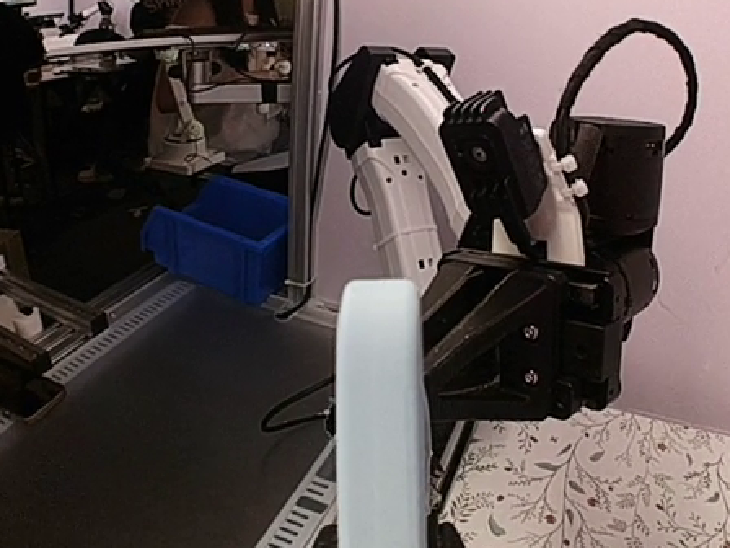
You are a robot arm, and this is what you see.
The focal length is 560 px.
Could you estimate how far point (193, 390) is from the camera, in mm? 641
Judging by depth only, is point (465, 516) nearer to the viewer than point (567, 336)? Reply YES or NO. NO.
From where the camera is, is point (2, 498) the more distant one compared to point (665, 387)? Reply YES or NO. NO.
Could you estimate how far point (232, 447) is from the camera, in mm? 565
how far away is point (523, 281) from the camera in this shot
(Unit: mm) 227
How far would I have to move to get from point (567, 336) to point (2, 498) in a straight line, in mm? 548
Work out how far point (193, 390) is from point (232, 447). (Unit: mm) 109
